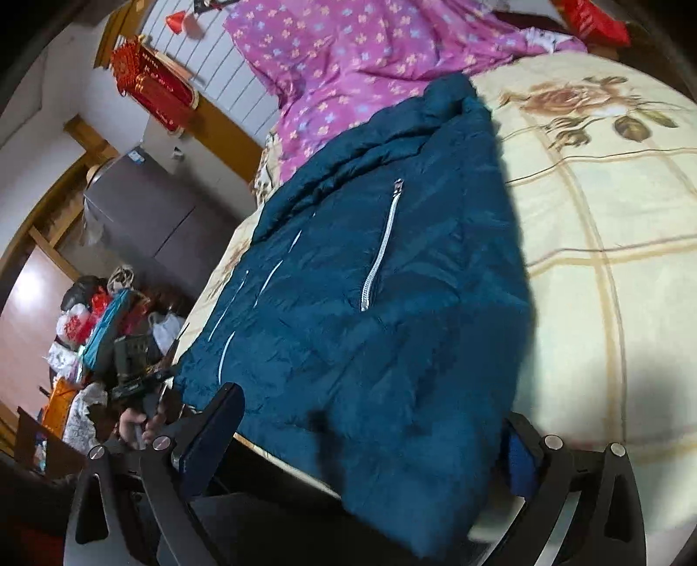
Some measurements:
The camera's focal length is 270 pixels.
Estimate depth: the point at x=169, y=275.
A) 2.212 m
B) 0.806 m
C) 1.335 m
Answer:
C
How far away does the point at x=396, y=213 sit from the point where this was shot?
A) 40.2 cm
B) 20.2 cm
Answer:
B
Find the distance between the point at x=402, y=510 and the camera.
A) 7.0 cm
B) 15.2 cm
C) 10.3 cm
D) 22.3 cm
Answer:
A
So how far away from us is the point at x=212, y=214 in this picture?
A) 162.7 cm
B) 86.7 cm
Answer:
A
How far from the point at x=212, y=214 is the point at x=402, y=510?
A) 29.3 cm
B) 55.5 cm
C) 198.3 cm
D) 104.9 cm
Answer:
C
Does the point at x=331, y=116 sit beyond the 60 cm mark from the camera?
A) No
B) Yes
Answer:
B
